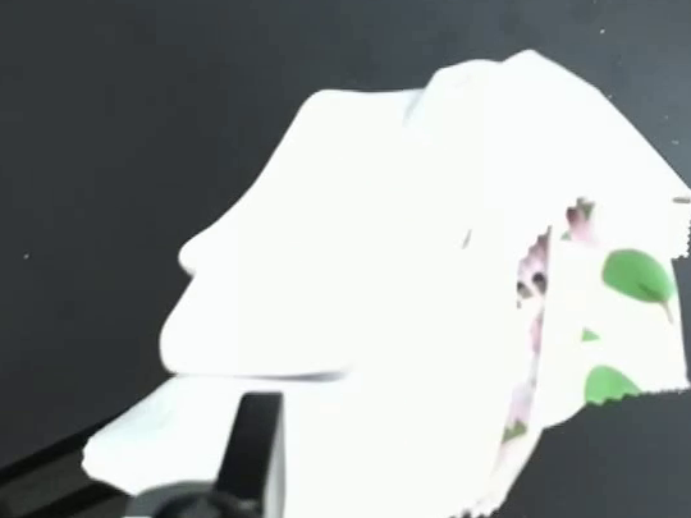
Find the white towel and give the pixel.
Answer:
[373, 270]

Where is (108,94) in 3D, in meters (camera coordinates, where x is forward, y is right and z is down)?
(0.442, -0.109, -0.075)

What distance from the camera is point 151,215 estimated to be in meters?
0.45

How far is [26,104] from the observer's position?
44.3 centimetres

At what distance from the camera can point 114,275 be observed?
0.45 m

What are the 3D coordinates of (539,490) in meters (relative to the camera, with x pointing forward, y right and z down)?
(0.463, 0.098, 0.117)

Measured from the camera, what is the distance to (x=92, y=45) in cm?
43.9

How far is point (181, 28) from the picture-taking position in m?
0.44

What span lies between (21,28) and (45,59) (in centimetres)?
1.7

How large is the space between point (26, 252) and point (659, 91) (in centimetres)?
30.7

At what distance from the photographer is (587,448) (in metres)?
0.46

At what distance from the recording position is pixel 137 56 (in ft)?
1.44

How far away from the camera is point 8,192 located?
1.472 feet

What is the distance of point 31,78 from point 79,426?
167mm

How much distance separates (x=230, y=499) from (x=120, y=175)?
34.7 cm
